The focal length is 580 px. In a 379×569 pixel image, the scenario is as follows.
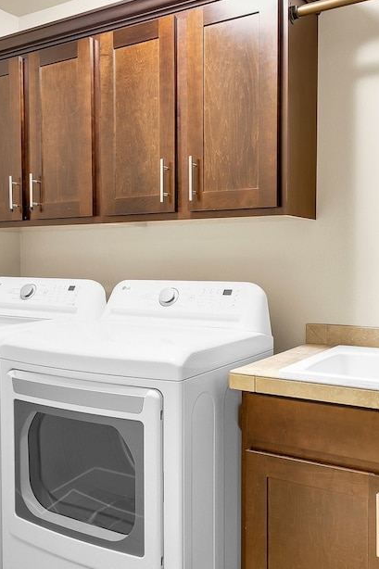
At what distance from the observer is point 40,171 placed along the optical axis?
253 cm

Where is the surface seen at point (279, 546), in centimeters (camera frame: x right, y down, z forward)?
(26, 74, 164)

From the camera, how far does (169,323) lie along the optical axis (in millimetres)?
2192

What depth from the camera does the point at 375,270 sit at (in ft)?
6.98

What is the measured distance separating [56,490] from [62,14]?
2293 millimetres

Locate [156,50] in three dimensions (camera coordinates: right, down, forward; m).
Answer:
(-0.13, -0.88, 2.19)

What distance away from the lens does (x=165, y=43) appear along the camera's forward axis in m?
2.17

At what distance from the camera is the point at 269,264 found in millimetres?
2354

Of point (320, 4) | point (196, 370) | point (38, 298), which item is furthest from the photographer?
point (38, 298)

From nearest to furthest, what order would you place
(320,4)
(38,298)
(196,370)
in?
1. (196,370)
2. (320,4)
3. (38,298)

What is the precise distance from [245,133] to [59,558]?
4.92 ft

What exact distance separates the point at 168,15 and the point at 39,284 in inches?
50.5

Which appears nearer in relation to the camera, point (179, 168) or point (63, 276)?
point (179, 168)

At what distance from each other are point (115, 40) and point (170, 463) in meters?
1.64

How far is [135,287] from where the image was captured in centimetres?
237

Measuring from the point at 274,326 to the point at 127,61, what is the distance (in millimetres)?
1195

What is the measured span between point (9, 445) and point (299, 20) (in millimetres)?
1744

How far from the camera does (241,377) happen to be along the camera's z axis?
1.66m

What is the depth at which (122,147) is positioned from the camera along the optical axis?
2283mm

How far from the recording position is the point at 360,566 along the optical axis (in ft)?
4.98

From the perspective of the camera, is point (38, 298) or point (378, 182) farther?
point (38, 298)

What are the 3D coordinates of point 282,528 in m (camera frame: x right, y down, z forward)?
(0.26, 0.69, 1.64)
